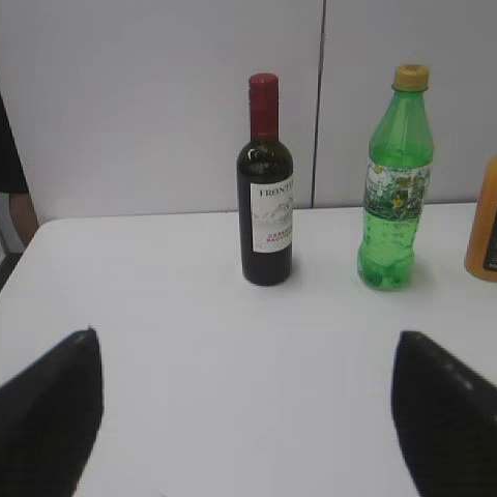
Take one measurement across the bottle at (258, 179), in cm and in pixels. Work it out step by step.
True size ≈ 5.4 cm
Opposite edges: (237, 179), (292, 179)
Apparent size = 292 - 237 = 55 px
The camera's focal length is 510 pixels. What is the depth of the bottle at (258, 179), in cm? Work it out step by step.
Depth = focal length * true size / apparent size = 510 * 5.4 / 55 = 50.1 cm
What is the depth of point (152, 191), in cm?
68.8
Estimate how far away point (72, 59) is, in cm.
59.7
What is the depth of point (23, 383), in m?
0.09
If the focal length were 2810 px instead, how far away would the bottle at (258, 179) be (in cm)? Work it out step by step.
Depth = focal length * true size / apparent size = 2810 * 5.4 / 55 = 275.9 cm
